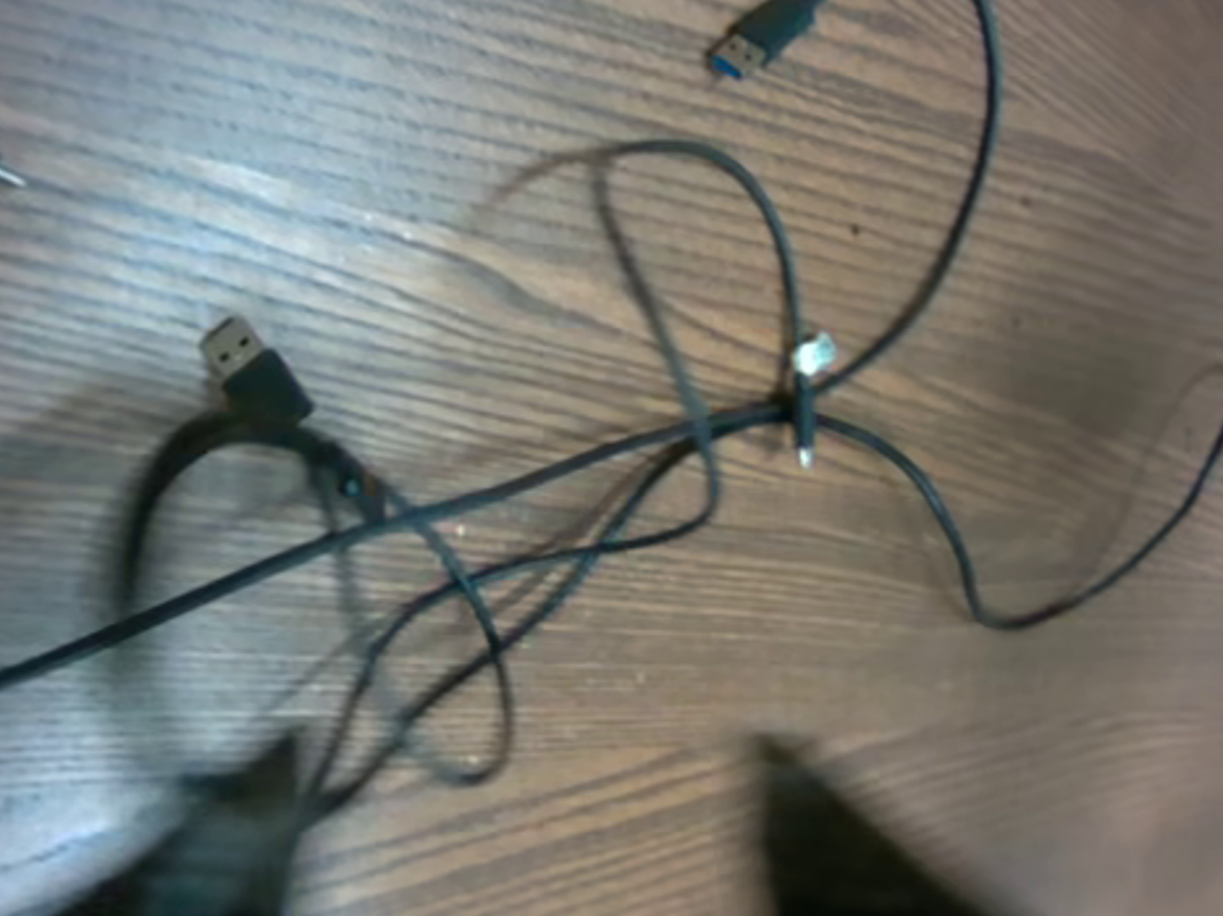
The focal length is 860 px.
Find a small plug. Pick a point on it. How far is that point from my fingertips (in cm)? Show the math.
Where the fingertips would meet: at (537, 768), depth ≈ 9.5 cm
Small plug: at (271, 402), depth ≈ 22.1 cm
Forward = object depth - fingertip depth = 22.1 - 9.5 = 12.6 cm
Right of the fingertips ≈ -7.0 cm
Down from the fingertips ≈ -5.0 cm
Distance = sqrt(forward^2 + right^2 + down^2) = sqrt(12.6^2 + (-7.0)^2 + (-5.0)^2) = 15.3 cm
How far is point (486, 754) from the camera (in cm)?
28.3
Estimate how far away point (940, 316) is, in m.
0.352
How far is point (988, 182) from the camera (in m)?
0.348
